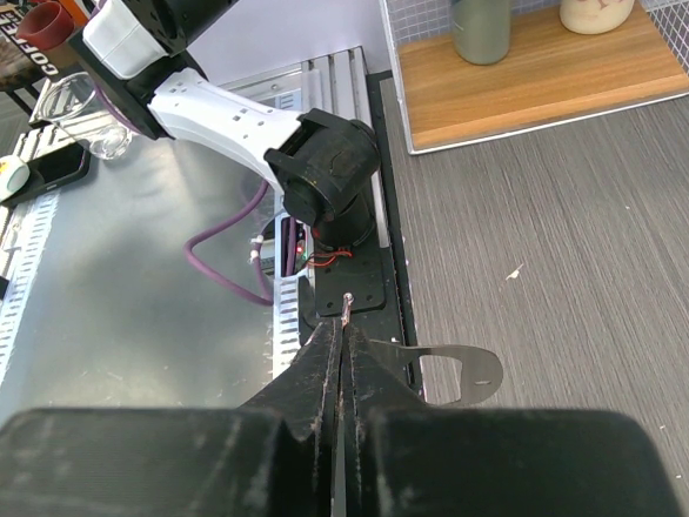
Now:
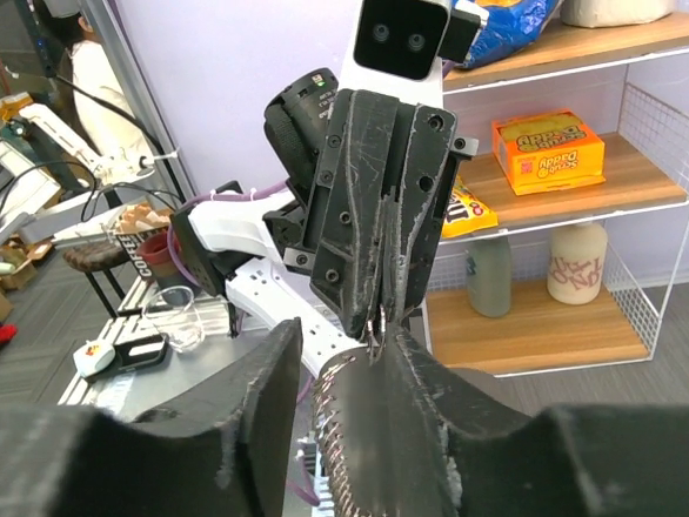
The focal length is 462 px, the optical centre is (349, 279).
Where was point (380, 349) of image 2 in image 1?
moved
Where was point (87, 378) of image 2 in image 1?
[4, 203]
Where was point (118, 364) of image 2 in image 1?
[38, 182]
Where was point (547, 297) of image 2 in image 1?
[559, 29]
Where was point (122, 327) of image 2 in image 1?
[37, 140]
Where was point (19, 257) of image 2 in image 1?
out of view
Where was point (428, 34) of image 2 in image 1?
moved
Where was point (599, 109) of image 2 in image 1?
out of view
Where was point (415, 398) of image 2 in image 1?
on the gripper
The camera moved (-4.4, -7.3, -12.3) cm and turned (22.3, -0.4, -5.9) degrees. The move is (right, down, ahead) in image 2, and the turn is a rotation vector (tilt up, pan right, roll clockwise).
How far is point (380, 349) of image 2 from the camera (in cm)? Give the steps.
Same point in image 1: it moved, so can't triangulate
Estimated depth ≈ 16.6 cm
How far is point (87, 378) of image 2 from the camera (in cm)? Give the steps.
Same point in image 1: (4, 203)
Lens distortion: small
With the camera's turn undone = (4, 203) rotated by (-22.3, 0.4, 5.9) degrees = (10, 350)
Shift in x = 10 - 87 = -77 px
Pixels from centre = 10 - 349 = -339 px
Depth = (focal length × move right - pixels from centre × move ahead) / shift = (462 × (-4.4) - (-339) × (-12.3)) / (-77) = (-2032.8 - 4169.7) / (-77) = -6202.5 / (-77) = 80.6 cm
